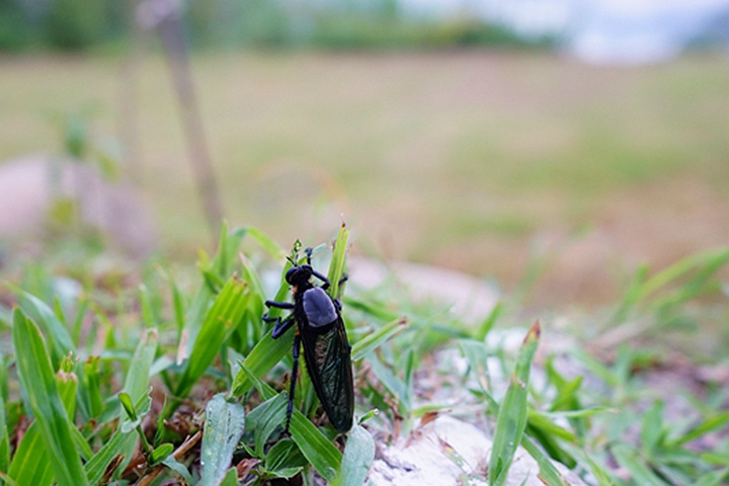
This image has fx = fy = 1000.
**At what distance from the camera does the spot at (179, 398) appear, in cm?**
24.0 cm

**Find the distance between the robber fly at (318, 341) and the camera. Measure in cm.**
20.9 cm

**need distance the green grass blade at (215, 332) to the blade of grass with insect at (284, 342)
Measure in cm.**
2.5 cm

